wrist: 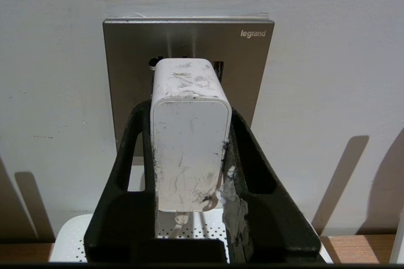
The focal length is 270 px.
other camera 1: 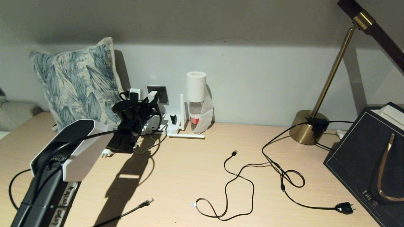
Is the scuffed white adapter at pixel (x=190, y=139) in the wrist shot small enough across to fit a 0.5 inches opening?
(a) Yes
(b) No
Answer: (b)
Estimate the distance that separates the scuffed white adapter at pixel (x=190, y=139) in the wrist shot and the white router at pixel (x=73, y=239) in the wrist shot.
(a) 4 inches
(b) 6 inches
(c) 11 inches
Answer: (b)
